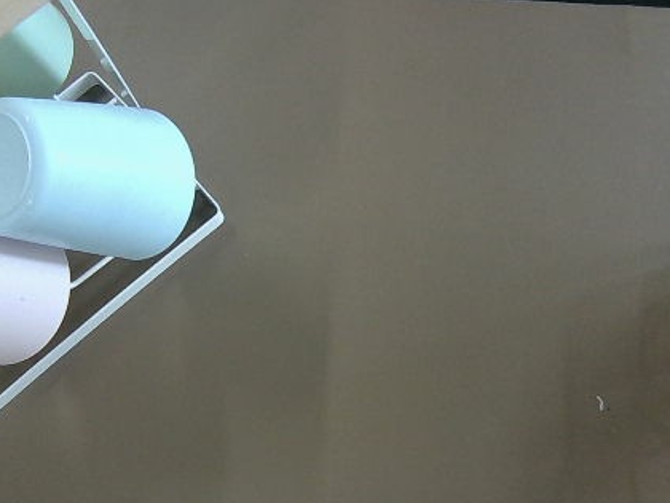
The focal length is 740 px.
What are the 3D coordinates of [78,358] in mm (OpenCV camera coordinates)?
(-151, 63, 436)

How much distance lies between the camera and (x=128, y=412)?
42.5 cm

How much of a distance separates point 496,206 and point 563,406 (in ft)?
0.410

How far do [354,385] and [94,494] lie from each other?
6.26 inches

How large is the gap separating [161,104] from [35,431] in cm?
21.6

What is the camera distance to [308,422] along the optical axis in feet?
1.382

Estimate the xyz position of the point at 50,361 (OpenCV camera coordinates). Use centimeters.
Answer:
(-16.7, 6.5, 43.2)

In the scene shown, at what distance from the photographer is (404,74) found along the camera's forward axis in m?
0.485

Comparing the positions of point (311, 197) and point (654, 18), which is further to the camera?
point (654, 18)

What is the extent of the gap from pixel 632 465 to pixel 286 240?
23.7 cm

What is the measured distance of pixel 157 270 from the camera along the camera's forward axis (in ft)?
1.461

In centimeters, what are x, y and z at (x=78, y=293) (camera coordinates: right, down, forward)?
(-15.4, 2.5, 44.4)

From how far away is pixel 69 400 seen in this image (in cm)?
42.8

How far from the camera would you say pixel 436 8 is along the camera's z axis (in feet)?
1.638

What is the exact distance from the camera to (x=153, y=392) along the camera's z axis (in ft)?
1.405

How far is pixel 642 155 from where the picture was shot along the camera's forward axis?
464 mm

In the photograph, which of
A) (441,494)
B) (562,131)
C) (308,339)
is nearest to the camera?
(441,494)

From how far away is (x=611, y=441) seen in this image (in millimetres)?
414

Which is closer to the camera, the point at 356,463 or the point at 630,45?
the point at 356,463

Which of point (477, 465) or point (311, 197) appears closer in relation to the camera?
point (477, 465)

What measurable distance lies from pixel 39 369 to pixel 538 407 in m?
0.289

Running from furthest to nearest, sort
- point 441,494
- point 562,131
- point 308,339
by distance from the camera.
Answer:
point 562,131, point 308,339, point 441,494

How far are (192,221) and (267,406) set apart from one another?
12.2cm
